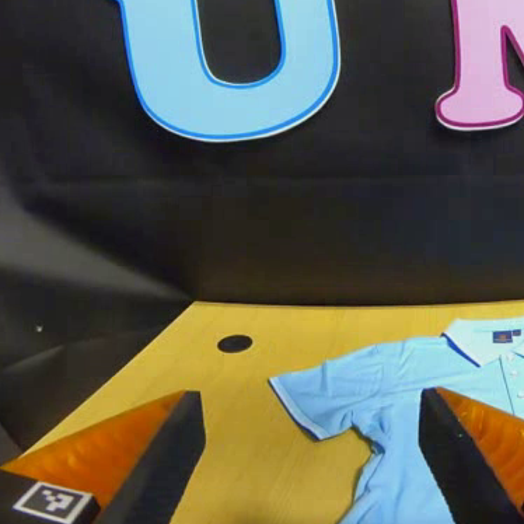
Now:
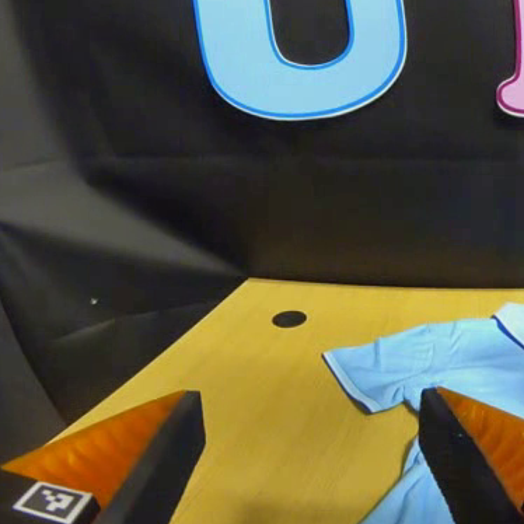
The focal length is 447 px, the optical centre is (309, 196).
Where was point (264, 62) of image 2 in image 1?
[194, 81]
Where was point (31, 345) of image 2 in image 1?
out of view
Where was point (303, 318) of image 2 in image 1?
[248, 343]
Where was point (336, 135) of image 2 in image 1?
[271, 155]
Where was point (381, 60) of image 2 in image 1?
[315, 76]
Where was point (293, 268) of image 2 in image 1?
[236, 291]
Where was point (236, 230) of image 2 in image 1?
[176, 254]
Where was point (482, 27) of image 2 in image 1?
[420, 37]
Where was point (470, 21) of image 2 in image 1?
[406, 32]
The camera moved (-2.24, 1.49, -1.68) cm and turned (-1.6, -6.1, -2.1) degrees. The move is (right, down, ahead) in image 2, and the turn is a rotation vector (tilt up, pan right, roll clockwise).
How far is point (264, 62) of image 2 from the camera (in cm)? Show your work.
Same point in image 1: (194, 81)
Lens distortion: too large to triangulate
Estimated depth ~ 57.3 cm
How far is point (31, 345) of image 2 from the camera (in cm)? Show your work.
Same point in image 1: out of view, so can't triangulate
Estimated depth ~ 67.2 cm
